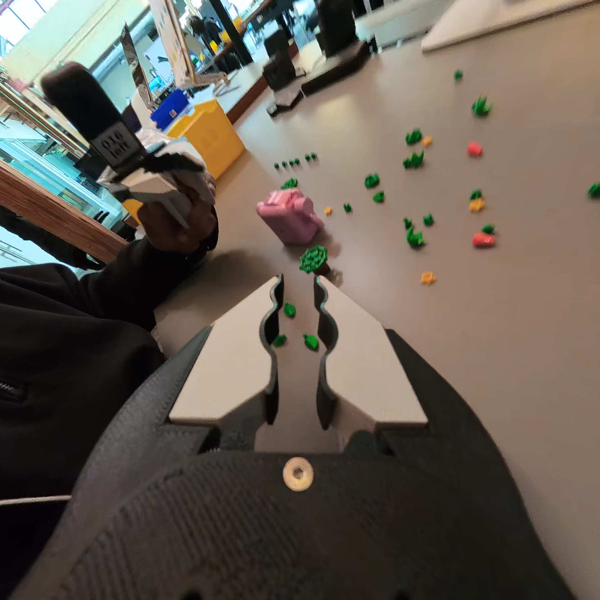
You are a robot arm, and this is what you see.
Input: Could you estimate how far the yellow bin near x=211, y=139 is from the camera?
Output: Approximately 20.5 in.
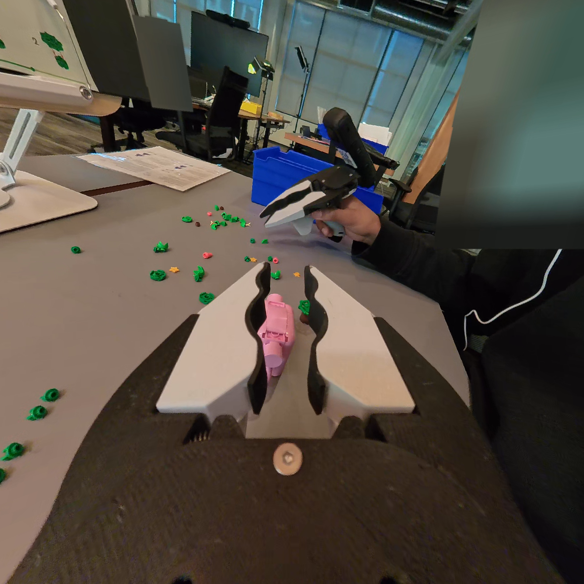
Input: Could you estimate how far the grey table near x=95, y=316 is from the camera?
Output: Approximately 8.5 in.
